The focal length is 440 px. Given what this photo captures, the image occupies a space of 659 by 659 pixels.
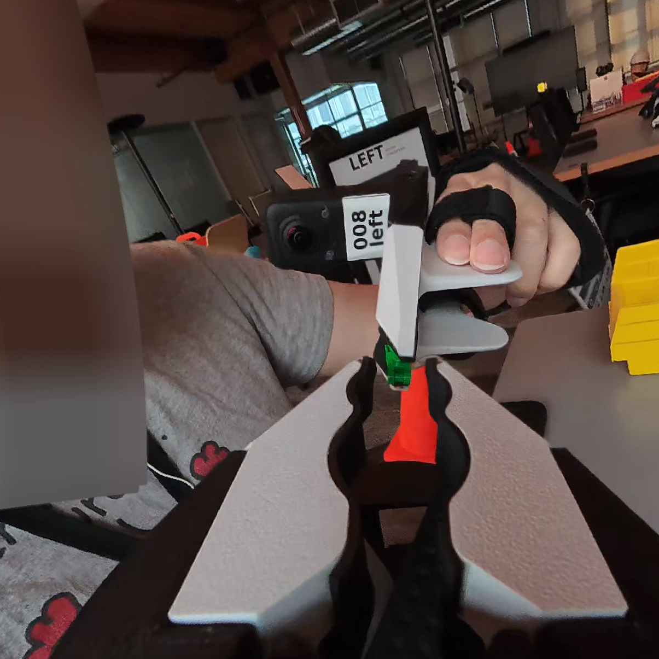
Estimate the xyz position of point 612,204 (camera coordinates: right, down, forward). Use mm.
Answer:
(1132, -496, 1681)

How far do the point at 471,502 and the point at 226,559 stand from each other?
1.69 inches

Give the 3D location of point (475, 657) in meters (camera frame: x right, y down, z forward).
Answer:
(0.098, 0.223, 0.257)

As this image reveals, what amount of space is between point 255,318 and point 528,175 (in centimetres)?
28.5

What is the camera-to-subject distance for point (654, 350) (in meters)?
0.460

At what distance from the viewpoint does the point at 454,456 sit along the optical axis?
0.092 meters

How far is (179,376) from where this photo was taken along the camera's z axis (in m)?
0.370

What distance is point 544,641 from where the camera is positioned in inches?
2.04

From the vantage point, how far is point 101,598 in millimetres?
67

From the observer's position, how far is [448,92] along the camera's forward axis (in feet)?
9.071

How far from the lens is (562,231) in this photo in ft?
0.713

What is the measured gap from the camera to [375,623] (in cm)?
34.8

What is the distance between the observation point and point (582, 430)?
441mm

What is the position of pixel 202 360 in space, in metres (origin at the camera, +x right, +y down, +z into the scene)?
(-0.100, 0.030, 0.389)
